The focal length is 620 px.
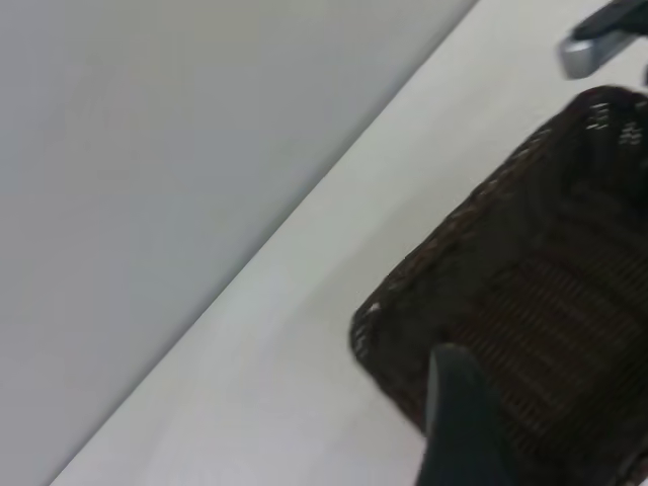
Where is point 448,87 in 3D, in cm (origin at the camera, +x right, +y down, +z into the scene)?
(14.4, -20.1, 76.5)

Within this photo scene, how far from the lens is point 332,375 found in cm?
66.9

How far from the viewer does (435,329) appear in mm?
625

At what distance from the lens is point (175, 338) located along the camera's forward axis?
77.1cm

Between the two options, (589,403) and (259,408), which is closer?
(589,403)

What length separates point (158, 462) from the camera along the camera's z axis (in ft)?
2.299

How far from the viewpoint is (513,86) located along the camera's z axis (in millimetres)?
733

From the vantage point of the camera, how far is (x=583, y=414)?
0.551 m

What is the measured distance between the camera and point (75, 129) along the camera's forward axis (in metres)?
0.524

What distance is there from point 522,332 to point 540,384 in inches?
2.01

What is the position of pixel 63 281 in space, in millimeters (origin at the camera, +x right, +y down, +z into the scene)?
(-259, 31, 607)

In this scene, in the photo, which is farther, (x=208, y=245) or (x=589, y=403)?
(x=208, y=245)

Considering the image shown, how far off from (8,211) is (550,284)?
19.53 inches

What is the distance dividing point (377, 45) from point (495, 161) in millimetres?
194

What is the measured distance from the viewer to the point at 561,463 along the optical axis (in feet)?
1.781

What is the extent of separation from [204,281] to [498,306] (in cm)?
34.6

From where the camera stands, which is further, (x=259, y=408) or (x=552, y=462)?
(x=259, y=408)

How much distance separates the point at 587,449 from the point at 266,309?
36.6 cm

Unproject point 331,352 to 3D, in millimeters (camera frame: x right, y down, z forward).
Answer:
(1, 112, 680)

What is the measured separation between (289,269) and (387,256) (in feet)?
0.398

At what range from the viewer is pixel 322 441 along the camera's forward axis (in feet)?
2.117
